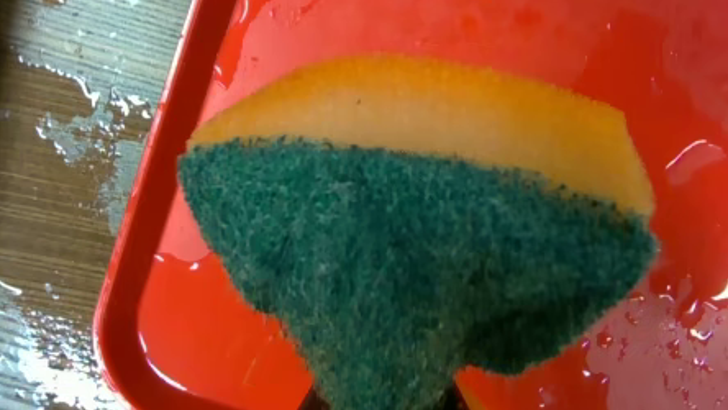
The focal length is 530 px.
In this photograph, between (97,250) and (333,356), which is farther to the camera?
(97,250)

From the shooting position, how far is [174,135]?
9.24 inches

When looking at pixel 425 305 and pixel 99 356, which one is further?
pixel 99 356

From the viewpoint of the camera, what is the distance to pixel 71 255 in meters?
0.249

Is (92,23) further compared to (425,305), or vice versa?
(92,23)

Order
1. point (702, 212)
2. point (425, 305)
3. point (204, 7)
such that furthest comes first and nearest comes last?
point (702, 212) → point (204, 7) → point (425, 305)

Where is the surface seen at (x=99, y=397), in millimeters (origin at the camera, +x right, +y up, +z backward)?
(-124, -90, -257)

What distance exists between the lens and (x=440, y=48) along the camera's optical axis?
0.236m

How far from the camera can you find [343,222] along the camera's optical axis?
0.066m

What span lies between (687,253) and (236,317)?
0.706 feet

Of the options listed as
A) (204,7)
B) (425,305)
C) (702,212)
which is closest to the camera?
(425,305)

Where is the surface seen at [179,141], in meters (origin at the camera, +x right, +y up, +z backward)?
(-0.081, 0.028, -0.237)

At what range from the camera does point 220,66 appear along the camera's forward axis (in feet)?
0.780

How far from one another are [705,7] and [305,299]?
25.7 cm

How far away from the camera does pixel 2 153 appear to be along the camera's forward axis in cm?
24.4

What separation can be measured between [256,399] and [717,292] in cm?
22.6

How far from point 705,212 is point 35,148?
312mm

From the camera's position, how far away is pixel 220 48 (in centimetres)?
23.7

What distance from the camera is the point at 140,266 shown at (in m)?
0.243

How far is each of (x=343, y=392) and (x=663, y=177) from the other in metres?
0.230

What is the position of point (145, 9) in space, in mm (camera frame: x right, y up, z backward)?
(-97, 87, -237)

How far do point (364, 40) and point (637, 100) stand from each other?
12.9 cm

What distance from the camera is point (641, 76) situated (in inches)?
9.37
